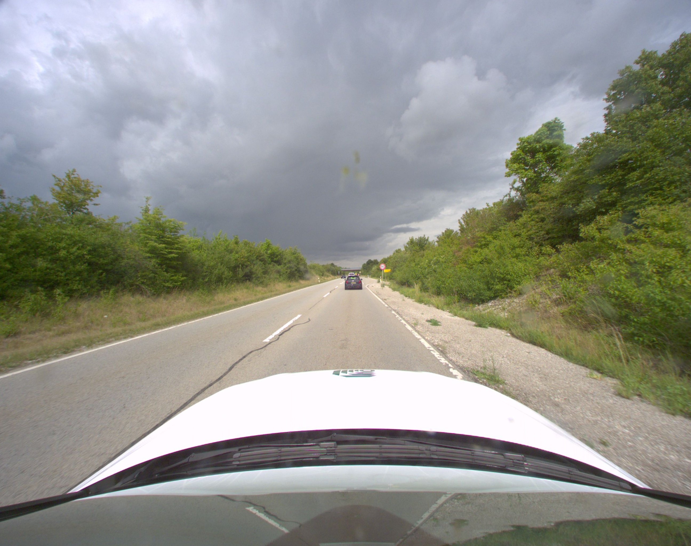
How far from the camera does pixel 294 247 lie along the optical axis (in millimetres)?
49866

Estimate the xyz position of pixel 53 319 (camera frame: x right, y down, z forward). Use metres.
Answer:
(-9.66, 1.54, 8.41)

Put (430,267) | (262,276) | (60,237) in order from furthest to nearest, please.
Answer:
(262,276), (430,267), (60,237)

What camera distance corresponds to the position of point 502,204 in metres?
17.5

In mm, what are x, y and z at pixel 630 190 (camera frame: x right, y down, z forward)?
(8743, -2491, 8073)

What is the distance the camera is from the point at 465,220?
68.9ft

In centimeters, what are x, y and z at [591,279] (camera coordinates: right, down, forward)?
(599, 20, 643)

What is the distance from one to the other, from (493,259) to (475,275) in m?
1.26

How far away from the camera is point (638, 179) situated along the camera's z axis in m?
7.87

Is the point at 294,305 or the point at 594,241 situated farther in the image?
the point at 294,305

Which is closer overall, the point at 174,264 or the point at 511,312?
the point at 511,312

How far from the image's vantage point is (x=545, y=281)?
28.4ft

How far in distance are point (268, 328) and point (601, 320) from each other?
8191mm

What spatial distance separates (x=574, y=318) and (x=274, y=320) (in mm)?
8607

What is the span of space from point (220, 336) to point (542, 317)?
29.6 feet

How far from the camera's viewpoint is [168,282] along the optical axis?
48.8 ft

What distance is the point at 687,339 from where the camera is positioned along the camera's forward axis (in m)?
4.00

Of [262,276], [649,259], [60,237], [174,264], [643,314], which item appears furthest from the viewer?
[262,276]

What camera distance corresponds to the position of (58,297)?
8.66m

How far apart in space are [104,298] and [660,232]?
18556 millimetres

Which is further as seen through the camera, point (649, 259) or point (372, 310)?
point (372, 310)

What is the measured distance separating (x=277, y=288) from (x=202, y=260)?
11.4 metres

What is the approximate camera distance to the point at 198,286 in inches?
681
